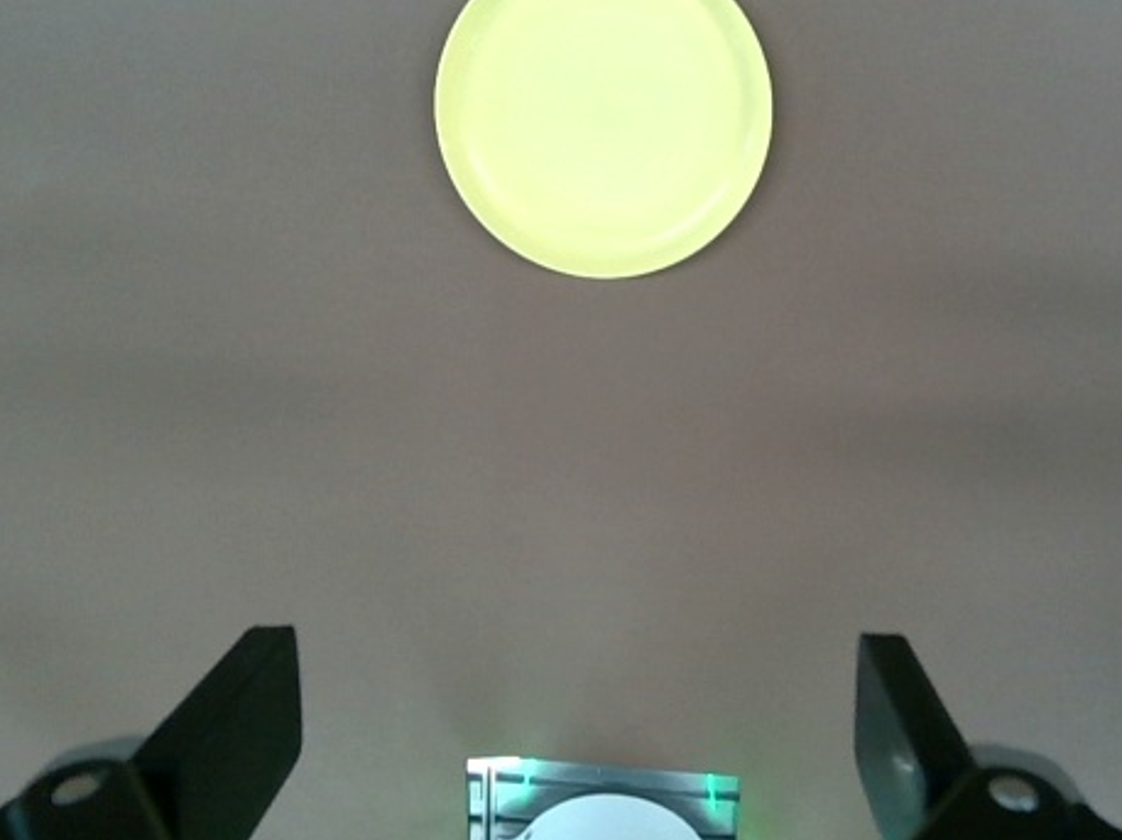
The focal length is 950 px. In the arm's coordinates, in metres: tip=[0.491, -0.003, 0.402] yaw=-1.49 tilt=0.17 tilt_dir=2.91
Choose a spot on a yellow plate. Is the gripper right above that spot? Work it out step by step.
Yellow plate: pixel (603, 74)
Where the gripper would land: (659, 226)
Gap right in the image ≈ -0.030 m
Gap up in the image ≈ 0.086 m
Image right, in the arm's axes = (cos(yaw), sin(yaw)) = (cos(-1.49), sin(-1.49)) = (0.081, -0.997)
Image up, in the arm's axes = (-sin(yaw), cos(yaw)) = (0.997, 0.081)
Move = gap right × image right + gap up × image up = -0.030 × (0.081, -0.997) + 0.086 × (0.997, 0.081) = (0.083, 0.037) m
Goal = tip + move = (0.491, -0.003) + (0.083, 0.037) = (0.574, 0.034) m
Length of the move = √(0.083² + 0.037²) = 0.091 m
Lined up (within 0.02 m)? 0.091 ≥ 0.02, so no
